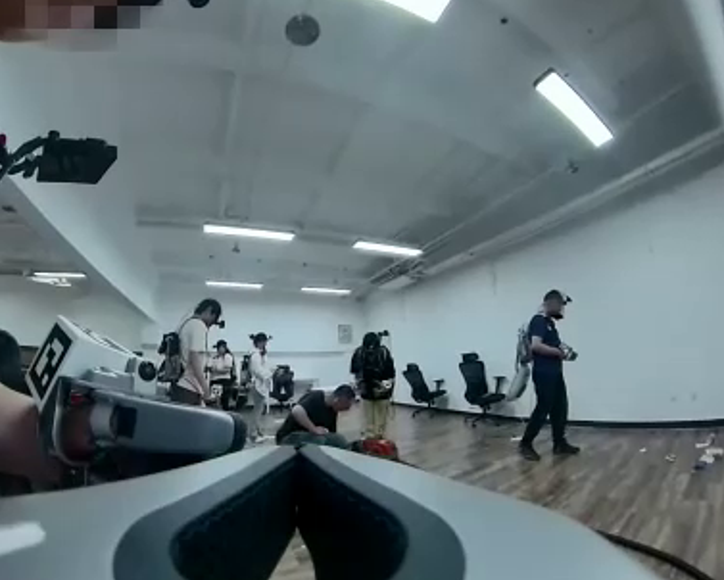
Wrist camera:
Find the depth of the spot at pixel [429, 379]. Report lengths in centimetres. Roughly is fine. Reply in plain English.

Measured from the camera, the spot at pixel [429, 379] is 598 cm away.

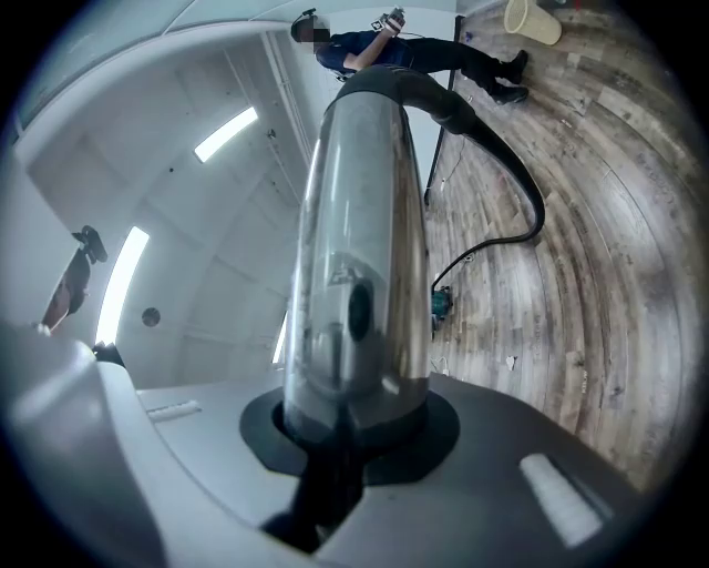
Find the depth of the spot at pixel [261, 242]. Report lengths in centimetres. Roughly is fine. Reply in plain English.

Measured from the camera, the spot at pixel [261, 242] is 329 cm away.

